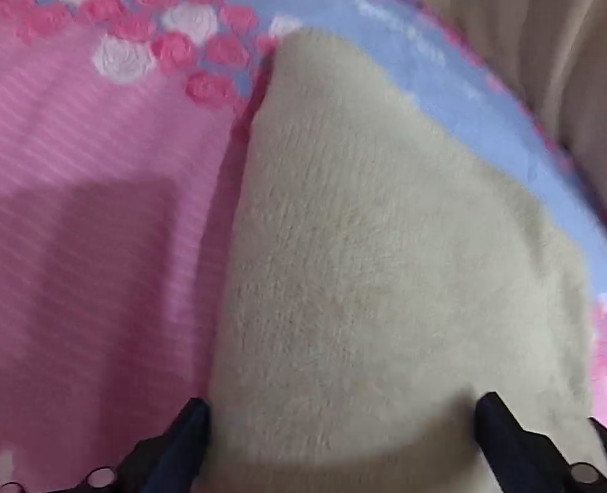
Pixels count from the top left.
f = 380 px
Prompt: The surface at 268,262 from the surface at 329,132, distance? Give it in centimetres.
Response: about 6.8 centimetres

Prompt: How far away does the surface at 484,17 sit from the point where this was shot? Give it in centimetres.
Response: about 37.1 centimetres

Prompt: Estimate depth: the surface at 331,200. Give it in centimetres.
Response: about 14.5 centimetres

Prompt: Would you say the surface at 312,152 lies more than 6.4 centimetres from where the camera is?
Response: yes

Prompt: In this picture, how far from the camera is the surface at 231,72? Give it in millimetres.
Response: about 201 millimetres

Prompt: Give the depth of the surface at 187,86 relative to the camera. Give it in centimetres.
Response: about 18.3 centimetres

